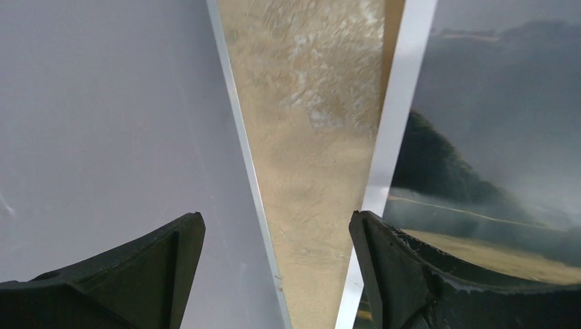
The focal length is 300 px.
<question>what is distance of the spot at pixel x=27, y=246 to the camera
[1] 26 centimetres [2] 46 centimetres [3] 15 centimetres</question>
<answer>[3] 15 centimetres</answer>
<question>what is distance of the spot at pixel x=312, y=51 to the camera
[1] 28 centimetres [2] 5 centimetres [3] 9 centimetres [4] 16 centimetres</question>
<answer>[4] 16 centimetres</answer>
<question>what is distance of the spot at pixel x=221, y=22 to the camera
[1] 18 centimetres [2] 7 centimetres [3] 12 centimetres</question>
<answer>[1] 18 centimetres</answer>
